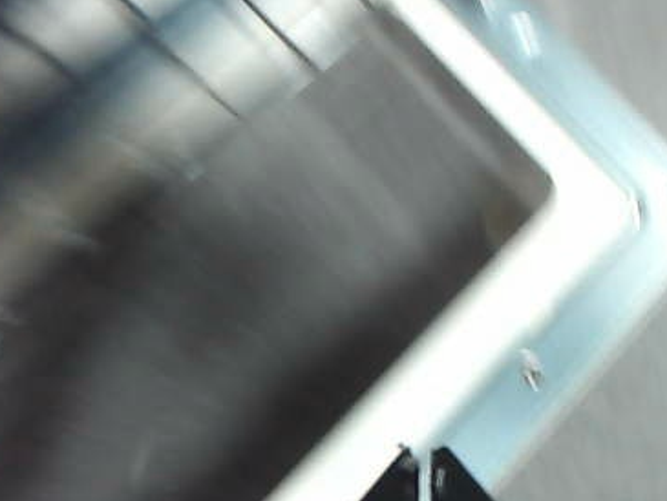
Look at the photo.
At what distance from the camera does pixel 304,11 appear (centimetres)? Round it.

Approximately 29 centimetres.

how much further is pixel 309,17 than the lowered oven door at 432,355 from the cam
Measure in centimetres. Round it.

Roughly 6 centimetres farther from the camera.

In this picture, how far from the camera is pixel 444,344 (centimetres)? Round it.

I'd estimate 24 centimetres.

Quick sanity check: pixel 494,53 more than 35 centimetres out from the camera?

nope

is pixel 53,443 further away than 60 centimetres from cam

nope

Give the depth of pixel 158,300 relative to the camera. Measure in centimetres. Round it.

Roughly 27 centimetres.

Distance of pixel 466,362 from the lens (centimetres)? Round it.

Somewhere near 23 centimetres.

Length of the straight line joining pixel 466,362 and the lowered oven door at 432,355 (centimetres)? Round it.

1 centimetre or so.

